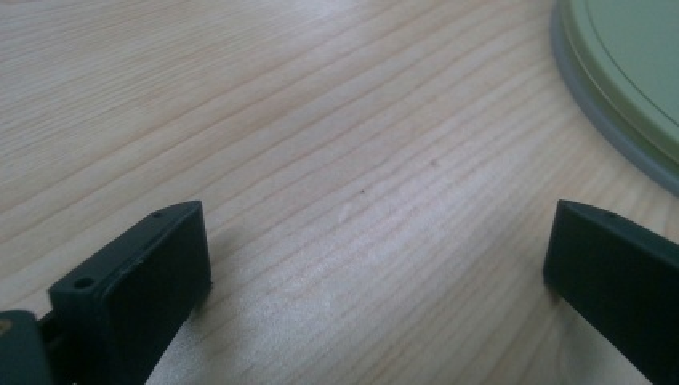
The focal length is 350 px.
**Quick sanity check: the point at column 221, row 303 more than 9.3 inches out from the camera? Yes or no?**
no

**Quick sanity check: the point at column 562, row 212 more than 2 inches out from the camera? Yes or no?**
yes

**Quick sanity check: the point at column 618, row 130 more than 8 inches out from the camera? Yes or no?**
no

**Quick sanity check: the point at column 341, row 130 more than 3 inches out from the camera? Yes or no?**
yes

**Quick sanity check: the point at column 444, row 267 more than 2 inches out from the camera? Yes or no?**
yes

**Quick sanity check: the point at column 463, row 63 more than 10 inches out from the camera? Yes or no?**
no

